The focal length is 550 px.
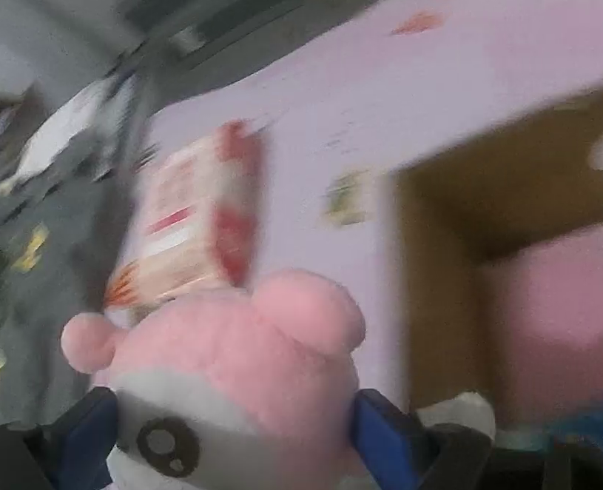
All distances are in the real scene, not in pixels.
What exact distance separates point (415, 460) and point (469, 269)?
21.7 centimetres

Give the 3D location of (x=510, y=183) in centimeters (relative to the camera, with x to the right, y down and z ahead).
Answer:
(10.4, -3.1, 25.9)

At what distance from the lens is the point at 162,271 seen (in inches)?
18.84

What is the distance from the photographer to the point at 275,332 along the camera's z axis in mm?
119

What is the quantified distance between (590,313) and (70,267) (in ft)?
1.679

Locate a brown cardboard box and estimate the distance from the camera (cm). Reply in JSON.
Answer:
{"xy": [519, 190], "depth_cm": 26.3}

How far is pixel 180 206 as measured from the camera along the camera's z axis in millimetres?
504

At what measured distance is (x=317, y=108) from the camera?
0.537 meters

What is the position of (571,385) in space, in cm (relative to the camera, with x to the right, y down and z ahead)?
(13.9, 6.8, 25.1)

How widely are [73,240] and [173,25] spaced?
155.3 centimetres

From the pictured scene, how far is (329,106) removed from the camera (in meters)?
0.525

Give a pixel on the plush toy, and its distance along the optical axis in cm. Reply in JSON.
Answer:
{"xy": [238, 368], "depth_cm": 11.2}

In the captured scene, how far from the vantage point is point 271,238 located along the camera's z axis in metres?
0.483

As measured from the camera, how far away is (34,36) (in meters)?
2.465

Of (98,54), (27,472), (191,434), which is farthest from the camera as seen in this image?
(98,54)

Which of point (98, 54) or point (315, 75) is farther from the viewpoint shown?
point (98, 54)

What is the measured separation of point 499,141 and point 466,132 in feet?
0.540

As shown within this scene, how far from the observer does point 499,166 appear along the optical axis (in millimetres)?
251

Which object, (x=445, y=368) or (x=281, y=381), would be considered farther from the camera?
(x=445, y=368)
